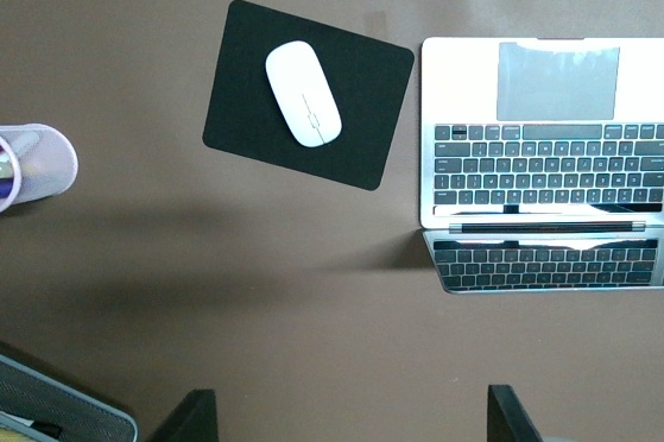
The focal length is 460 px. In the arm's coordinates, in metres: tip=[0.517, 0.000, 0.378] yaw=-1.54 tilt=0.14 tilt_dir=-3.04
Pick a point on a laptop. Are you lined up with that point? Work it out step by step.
Laptop: pixel (552, 136)
Going straight down, the gripper lands at: (371, 203)
Gap right in the picture ~ 0.206 m
Gap up in the picture ~ 0.075 m
Picture right, in the arm's axes = (cos(yaw), sin(yaw)) = (cos(-1.54), sin(-1.54)) = (0.031, -1.000)
Picture up, in the arm's axes = (-sin(yaw), cos(yaw)) = (1.000, 0.031)
Move = gap right * picture right + gap up * picture up = 0.206 * (0.031, -1.000) + 0.075 * (1.000, 0.031) = (0.081, -0.204) m
Target = tip + move = (0.517, 0.000) + (0.081, -0.204) = (0.598, -0.204) m
Length of the move = sqrt(0.081**2 + (-0.204)**2) = 0.219 m
Lined up (within 0.02 m)? 0.219 >= 0.02, so no
